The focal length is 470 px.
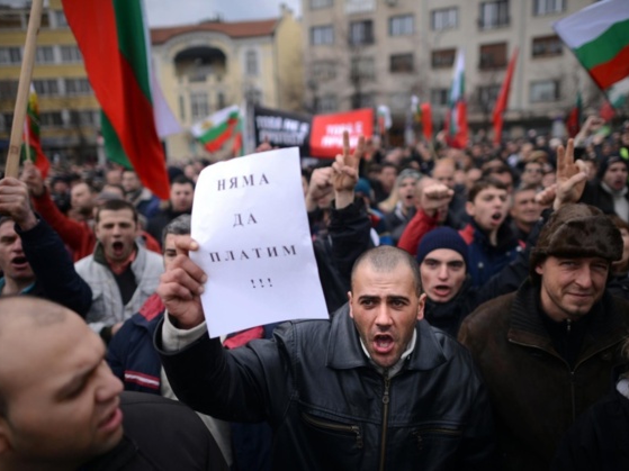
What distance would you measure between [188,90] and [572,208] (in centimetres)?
5113

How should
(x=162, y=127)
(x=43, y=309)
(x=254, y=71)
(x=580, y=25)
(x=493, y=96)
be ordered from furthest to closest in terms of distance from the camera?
(x=254, y=71), (x=493, y=96), (x=162, y=127), (x=580, y=25), (x=43, y=309)

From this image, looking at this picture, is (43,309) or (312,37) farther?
(312,37)

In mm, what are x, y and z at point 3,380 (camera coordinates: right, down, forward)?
(-752, 351, 1111)

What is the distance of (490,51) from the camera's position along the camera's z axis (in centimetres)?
3879

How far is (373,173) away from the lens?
1002 centimetres

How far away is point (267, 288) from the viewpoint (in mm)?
1614

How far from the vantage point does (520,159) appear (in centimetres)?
1359

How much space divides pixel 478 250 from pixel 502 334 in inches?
75.2

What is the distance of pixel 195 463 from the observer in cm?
145

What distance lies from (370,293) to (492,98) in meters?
37.9

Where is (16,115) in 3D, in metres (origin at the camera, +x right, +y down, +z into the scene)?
(-1.37, -0.55, 2.11)

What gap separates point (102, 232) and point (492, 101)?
3709 cm

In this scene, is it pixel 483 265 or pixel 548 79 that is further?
pixel 548 79

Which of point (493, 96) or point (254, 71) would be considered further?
point (254, 71)

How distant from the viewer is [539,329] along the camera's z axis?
2.24 metres

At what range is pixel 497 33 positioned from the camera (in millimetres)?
38522

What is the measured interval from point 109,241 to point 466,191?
6.01 meters

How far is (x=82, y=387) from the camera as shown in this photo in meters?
1.19

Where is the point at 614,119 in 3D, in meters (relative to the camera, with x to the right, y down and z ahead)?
(13.99, -5.40, 22.12)

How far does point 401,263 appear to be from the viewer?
2.10 metres

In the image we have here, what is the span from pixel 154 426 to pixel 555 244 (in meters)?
1.88

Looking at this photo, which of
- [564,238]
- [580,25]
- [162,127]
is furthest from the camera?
[162,127]
